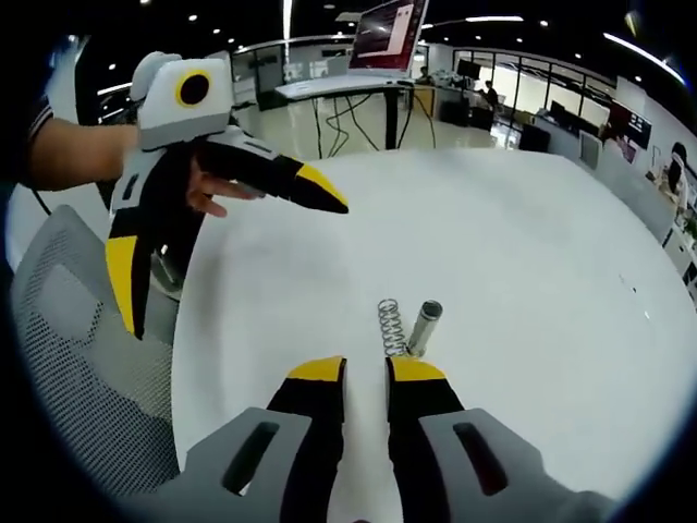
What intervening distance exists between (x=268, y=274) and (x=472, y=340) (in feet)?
0.625

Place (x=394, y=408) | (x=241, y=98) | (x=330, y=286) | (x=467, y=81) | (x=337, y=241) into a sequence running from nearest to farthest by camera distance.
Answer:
(x=394, y=408), (x=330, y=286), (x=337, y=241), (x=467, y=81), (x=241, y=98)

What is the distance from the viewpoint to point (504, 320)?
6.56 inches

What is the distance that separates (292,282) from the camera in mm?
203

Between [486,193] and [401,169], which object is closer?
[486,193]

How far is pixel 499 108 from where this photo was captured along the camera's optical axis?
11.754ft

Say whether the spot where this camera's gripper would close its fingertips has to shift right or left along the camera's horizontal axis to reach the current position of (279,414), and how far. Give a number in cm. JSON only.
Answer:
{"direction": "left", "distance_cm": 2.9}

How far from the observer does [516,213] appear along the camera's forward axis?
286mm

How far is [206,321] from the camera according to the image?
0.556 feet

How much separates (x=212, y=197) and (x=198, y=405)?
33.4 centimetres

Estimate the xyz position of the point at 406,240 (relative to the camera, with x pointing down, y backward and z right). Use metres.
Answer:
(-0.019, -0.242, 0.051)

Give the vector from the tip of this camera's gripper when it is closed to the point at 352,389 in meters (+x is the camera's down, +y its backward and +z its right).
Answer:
(0.026, -0.011, -0.008)

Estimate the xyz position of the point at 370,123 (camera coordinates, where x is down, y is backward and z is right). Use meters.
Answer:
(-2.089, -3.153, 0.191)

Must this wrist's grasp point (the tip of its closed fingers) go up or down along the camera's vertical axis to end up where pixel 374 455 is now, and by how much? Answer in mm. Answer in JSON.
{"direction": "down", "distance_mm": 59}

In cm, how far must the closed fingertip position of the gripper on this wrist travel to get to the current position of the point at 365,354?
3.0

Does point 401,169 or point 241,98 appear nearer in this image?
point 401,169

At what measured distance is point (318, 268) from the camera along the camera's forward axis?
215 millimetres

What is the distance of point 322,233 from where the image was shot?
252 mm

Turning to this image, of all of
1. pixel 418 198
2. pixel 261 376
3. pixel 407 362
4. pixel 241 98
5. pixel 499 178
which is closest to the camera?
pixel 407 362

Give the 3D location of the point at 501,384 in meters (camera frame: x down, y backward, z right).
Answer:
(0.093, -0.128, 0.106)

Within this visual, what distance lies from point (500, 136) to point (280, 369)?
202.16 inches

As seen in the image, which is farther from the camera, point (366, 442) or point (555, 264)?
point (555, 264)

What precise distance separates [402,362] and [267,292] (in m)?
0.142

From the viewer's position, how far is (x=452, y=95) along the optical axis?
3465mm

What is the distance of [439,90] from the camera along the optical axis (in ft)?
11.372

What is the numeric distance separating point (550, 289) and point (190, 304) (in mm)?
377

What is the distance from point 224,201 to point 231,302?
0.704 feet
